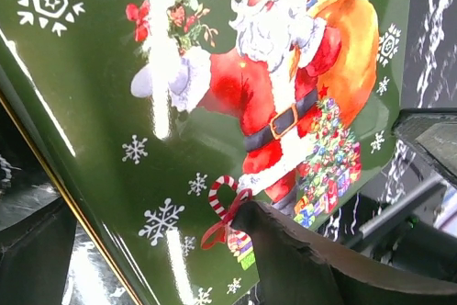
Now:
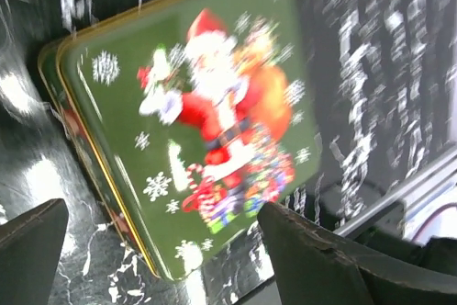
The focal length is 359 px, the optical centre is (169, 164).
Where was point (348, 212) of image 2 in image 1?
[387, 200]
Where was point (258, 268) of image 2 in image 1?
hidden
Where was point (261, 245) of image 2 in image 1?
hidden
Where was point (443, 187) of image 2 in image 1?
out of view
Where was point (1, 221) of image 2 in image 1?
out of view
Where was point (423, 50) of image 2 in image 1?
out of view
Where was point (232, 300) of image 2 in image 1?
out of view
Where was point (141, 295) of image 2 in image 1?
out of view
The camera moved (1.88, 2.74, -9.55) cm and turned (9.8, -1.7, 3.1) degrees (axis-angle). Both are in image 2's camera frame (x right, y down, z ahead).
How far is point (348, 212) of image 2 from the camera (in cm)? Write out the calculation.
Match in image 1: (387, 200)
Lens distortion: small
With the camera's turn undone = (387, 200) rotated by (-9.8, 1.7, -3.1) degrees = (412, 252)
Parallax in x = 412 - 348 = 64 px
Pixels from centre = 412 - 169 = 243 px
Depth = (focal length × move right - pixels from centre × move ahead) / parallax = (359 × 1.88 - 243 × (-9.55)) / 64 = (674.92 - (-2320.65)) / 64 = 2995.57 / 64 = 46.8 cm
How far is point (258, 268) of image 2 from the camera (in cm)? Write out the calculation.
Match in image 1: hidden, so can't triangulate
Depth by eye ≈ 38.6 cm
